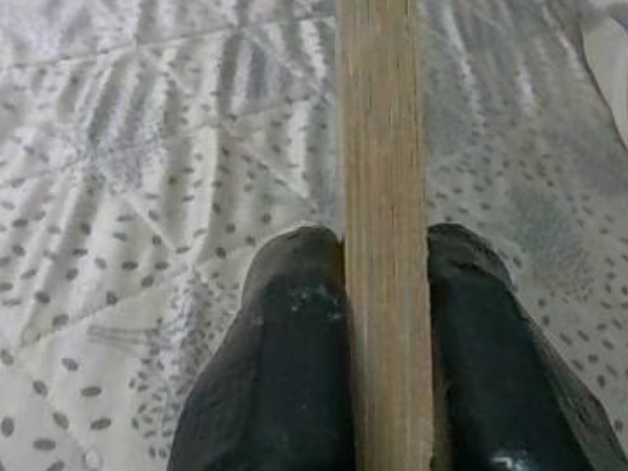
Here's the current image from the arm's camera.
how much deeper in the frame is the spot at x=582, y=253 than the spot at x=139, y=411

17.3 cm

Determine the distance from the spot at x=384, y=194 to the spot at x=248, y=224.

35.4 cm

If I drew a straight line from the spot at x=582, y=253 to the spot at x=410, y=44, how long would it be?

45.4 cm

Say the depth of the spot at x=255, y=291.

7.5 cm

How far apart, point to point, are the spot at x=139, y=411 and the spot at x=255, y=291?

26.5 cm

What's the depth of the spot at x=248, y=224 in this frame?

42.0 cm

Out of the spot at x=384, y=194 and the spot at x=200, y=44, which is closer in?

The spot at x=384, y=194

